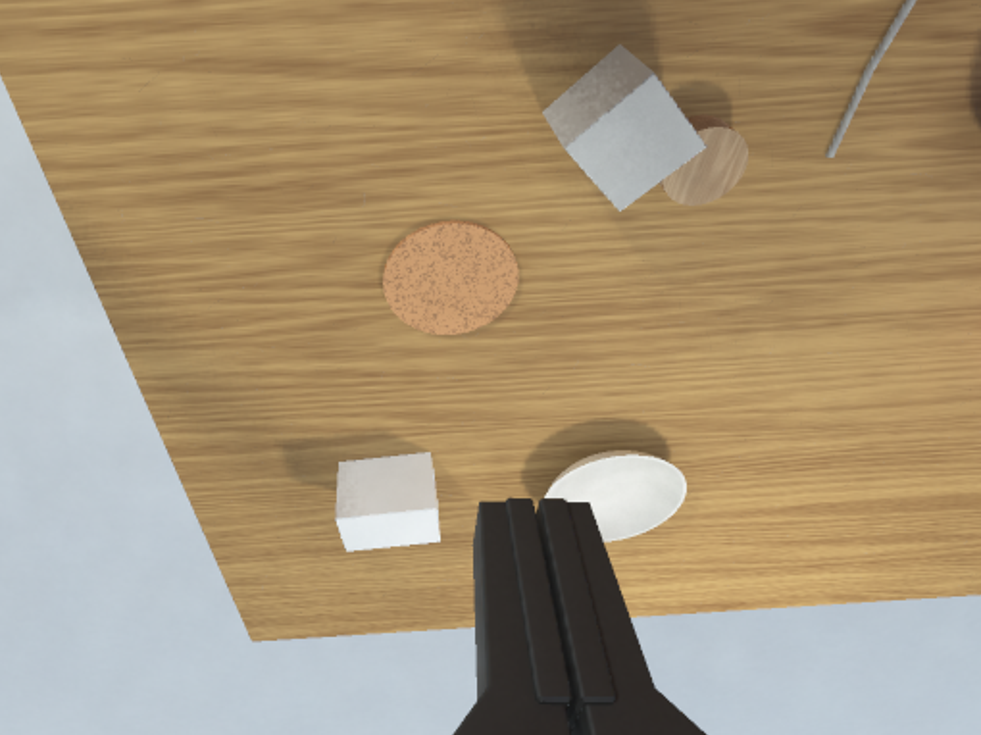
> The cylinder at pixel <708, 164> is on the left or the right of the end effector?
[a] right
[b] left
[a] right
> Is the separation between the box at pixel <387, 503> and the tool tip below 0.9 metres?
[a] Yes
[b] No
[a] Yes
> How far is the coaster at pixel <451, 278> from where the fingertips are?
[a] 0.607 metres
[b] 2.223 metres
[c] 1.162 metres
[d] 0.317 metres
[d] 0.317 metres
